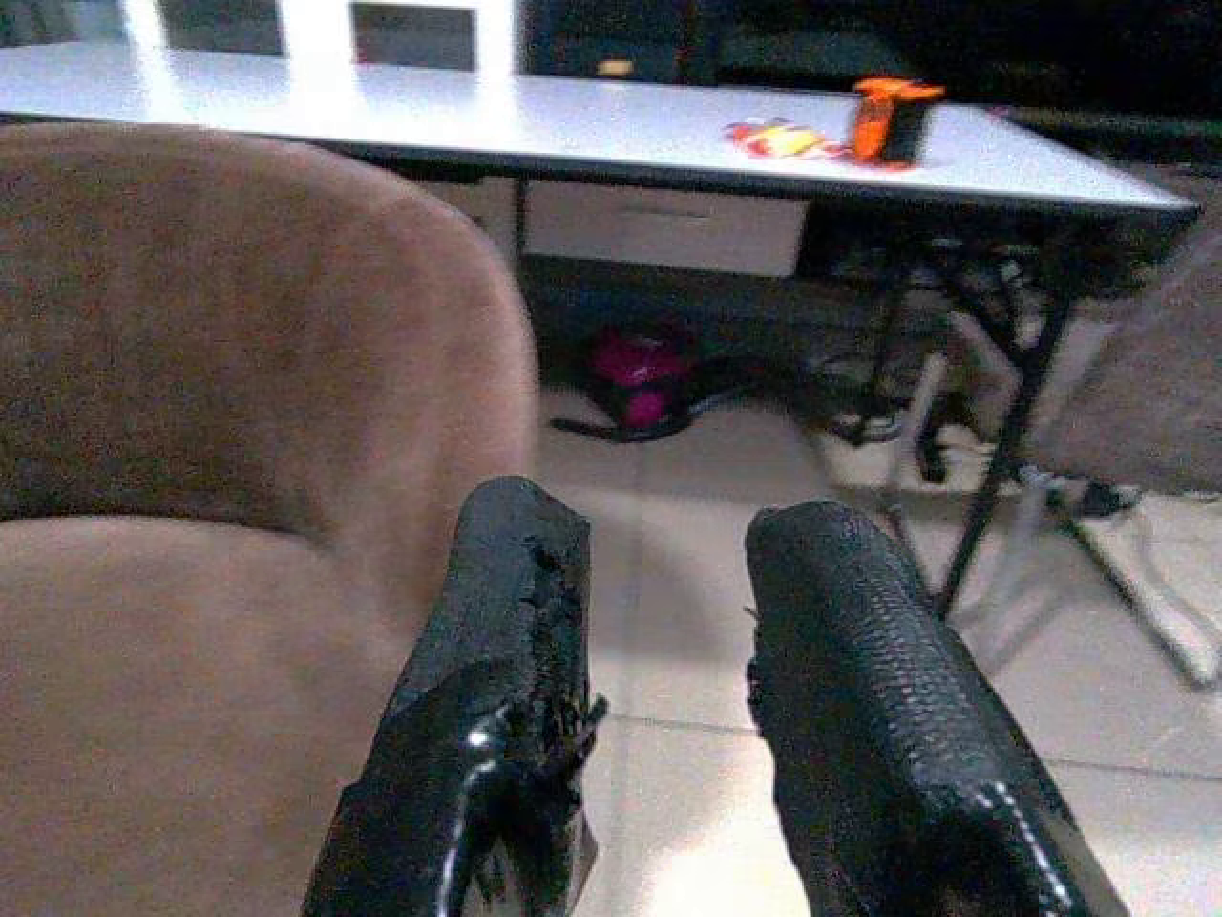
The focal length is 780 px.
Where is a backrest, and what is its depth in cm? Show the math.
Position in the image: (256, 333)
Endpoints: (230, 519), (286, 143)
Apparent size = √((286 − 230)² + (519 − 143)²) = 380 px
Physical size ≈ 38.2 cm
Distance from the camera = focal length × physical size ÷ apparent size = 780 × 38.2 ÷ 380 = 78.4 cm
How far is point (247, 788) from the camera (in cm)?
54.6
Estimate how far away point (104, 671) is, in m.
0.615
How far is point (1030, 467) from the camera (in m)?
1.010
